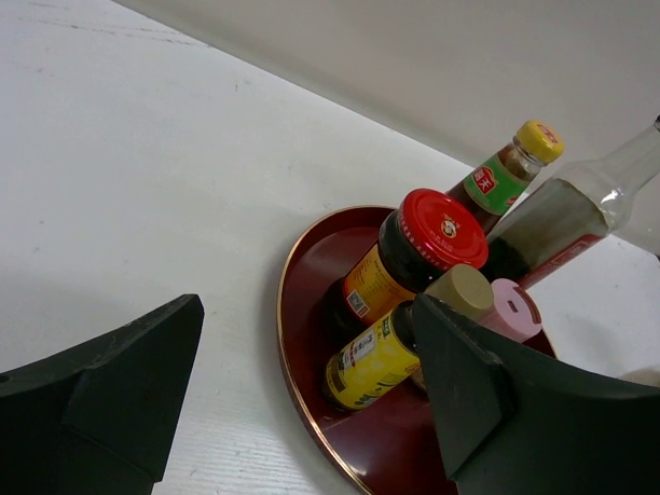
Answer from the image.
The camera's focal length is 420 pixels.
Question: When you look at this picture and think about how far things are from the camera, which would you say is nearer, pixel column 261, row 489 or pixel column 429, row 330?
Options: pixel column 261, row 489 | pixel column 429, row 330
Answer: pixel column 429, row 330

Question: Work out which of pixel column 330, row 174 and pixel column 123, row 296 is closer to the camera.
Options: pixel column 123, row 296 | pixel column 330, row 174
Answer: pixel column 123, row 296

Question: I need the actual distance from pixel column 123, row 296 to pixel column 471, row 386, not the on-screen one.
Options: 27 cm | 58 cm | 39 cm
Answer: 27 cm

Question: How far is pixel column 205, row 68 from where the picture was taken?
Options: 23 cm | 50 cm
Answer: 50 cm

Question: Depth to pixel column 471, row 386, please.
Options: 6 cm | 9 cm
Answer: 9 cm

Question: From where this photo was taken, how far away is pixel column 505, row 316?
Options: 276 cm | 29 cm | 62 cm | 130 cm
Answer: 29 cm

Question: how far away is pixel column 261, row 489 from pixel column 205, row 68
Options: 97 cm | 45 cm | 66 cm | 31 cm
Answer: 45 cm

